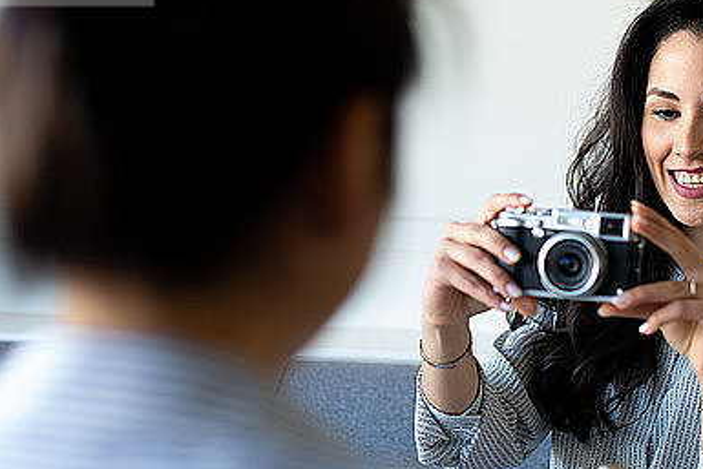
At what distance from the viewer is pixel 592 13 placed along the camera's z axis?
7.15ft

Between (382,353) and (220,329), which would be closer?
(220,329)

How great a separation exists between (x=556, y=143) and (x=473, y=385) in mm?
784

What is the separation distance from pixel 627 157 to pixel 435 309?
0.38 meters

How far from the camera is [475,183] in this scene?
226 centimetres

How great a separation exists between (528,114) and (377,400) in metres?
0.54

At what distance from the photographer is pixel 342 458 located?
0.49m

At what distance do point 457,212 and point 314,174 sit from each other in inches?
67.9

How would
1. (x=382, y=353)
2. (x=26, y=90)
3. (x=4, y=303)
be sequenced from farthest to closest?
(x=4, y=303), (x=382, y=353), (x=26, y=90)

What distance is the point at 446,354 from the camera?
1484 millimetres

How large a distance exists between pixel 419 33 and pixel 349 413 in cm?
156

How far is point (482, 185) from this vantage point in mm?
2257

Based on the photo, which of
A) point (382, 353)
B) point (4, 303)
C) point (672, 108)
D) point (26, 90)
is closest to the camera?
point (26, 90)

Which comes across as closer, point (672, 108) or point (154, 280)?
point (154, 280)

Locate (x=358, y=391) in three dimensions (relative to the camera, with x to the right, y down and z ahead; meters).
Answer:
(0.01, 0.24, 2.10)

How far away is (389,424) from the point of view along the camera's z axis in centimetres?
208

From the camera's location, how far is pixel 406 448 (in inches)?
81.0

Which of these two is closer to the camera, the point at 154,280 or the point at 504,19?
the point at 154,280

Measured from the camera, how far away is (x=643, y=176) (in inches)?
64.6

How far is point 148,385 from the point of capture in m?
0.50

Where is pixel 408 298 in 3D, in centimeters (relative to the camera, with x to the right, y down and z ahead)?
(10, 11, 229)

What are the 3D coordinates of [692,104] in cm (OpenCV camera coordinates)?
(39, -15, 154)

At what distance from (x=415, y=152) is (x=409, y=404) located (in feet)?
1.46
